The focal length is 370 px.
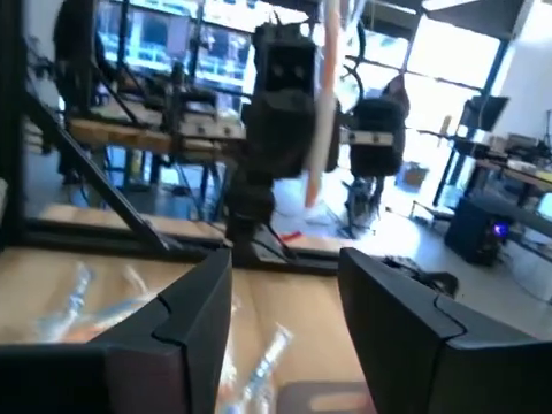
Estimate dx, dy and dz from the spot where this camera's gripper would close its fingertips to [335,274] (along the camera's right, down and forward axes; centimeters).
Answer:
(10.4, 10.7, 59.4)

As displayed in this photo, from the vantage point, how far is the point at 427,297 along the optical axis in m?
0.07

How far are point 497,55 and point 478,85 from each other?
0.33m

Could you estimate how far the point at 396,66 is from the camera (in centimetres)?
404.7

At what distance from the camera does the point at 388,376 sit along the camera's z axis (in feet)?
0.26

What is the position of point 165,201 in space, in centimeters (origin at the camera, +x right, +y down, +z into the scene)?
(-86.8, -4.2, 288.9)

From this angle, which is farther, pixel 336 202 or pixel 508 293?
pixel 336 202

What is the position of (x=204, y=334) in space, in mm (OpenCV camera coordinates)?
(-15, 26, 75)

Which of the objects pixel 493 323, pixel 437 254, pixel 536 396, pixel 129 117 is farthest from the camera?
pixel 437 254

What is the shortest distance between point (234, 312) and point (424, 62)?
424.3 cm

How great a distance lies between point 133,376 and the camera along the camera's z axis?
0.144 feet

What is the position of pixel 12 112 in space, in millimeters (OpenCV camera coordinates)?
(-362, -130, 491)

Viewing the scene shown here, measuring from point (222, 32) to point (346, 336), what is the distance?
3.25 meters

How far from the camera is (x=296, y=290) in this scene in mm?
627

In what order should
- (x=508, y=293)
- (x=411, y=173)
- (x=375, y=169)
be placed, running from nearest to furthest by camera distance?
1. (x=375, y=169)
2. (x=508, y=293)
3. (x=411, y=173)

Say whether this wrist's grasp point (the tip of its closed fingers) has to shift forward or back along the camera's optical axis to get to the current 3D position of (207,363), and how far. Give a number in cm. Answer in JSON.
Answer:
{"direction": "back", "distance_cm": 3.1}

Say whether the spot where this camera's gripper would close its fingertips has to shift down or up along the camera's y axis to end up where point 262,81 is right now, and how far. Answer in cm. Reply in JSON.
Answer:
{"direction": "up", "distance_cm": 12.2}

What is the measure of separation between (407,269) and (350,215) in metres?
2.74

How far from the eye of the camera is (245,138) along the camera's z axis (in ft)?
0.93

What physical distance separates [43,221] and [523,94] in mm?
4507

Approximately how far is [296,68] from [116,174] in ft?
8.53

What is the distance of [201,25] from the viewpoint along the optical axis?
10.507 feet

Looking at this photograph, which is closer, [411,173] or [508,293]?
[508,293]

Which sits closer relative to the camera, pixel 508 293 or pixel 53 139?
pixel 53 139

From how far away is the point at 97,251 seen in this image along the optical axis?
0.59 m

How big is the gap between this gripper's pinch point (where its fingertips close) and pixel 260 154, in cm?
17.5

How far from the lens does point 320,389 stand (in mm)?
330
